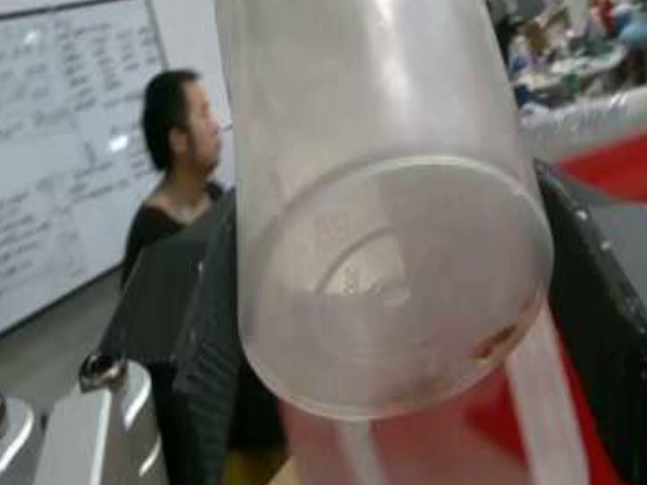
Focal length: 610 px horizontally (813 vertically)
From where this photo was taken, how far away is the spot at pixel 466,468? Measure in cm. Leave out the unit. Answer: 35
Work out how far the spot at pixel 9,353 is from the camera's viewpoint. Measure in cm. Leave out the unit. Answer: 251
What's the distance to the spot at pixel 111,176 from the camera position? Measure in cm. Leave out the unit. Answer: 274
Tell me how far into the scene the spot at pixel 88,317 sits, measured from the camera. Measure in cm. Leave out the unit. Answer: 279
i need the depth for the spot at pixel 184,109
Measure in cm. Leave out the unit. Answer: 186
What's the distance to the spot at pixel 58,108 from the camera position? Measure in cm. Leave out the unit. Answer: 256
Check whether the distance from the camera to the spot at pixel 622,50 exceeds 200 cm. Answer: Yes
